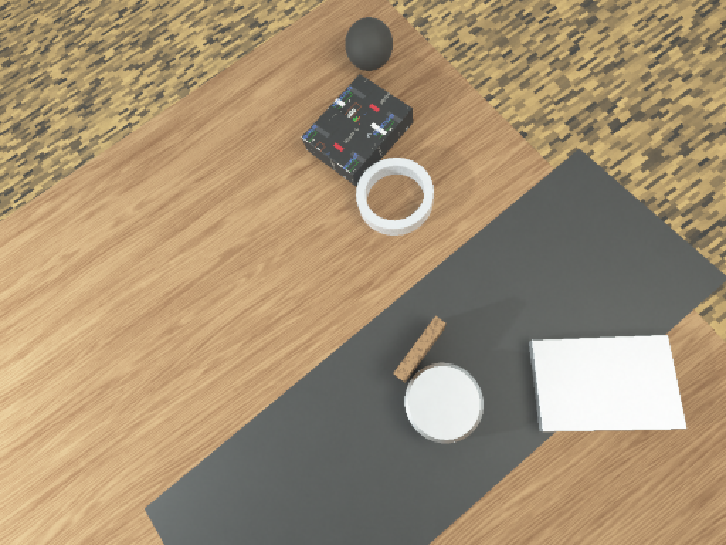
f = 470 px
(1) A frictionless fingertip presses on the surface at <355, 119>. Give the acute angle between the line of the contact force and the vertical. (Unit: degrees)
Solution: 0°
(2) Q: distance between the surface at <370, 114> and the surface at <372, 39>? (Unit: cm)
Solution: 10.0 cm
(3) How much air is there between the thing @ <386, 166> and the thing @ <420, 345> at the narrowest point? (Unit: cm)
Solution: 12.0 cm
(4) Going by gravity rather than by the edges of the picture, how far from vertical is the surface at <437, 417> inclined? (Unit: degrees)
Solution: 90°
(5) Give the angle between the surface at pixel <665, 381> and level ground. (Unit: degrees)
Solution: 0°
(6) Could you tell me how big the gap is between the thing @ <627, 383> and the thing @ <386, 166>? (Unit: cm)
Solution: 19.3 cm
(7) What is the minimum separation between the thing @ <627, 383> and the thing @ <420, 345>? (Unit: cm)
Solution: 9.8 cm
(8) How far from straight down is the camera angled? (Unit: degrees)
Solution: 17°
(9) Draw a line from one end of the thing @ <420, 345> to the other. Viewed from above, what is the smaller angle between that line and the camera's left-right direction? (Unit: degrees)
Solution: 52°
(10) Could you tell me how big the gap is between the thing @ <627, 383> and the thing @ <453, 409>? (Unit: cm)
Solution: 6.2 cm
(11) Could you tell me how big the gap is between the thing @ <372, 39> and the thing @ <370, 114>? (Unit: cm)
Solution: 1.6 cm
